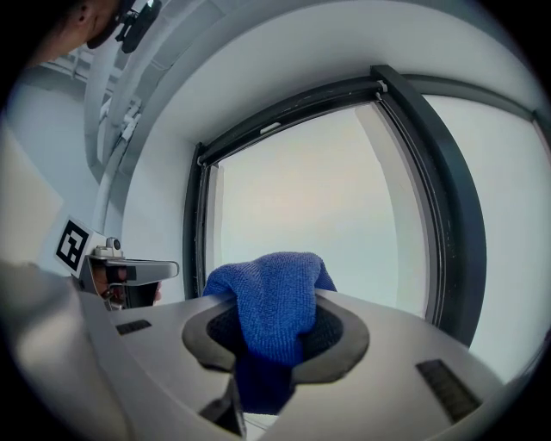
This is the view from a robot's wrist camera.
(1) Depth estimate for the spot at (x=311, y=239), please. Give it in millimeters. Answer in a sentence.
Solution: I'd say 383 mm.
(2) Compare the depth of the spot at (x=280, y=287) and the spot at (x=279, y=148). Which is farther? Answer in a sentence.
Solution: The spot at (x=279, y=148) lies farther out.
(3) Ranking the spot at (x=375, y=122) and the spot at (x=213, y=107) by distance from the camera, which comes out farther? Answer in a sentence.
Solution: The farther one is the spot at (x=213, y=107).
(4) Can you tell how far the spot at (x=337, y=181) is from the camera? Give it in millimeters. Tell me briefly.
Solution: Close to 372 mm.
